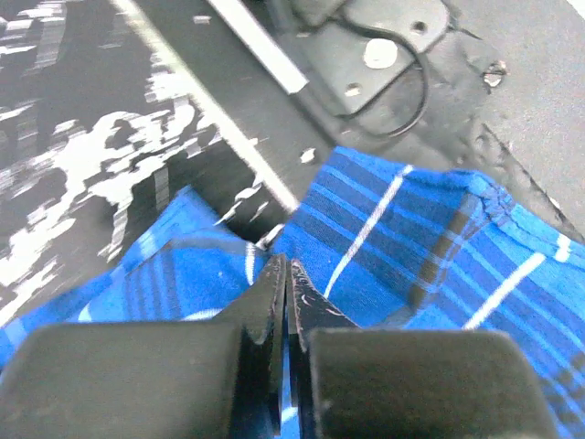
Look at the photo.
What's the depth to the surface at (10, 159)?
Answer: It's about 25.1cm away.
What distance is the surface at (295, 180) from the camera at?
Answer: I'd say 20.4cm.
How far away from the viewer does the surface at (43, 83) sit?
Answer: I'd estimate 23.5cm.
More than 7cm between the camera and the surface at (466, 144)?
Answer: Yep.
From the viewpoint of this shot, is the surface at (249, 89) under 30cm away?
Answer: Yep.
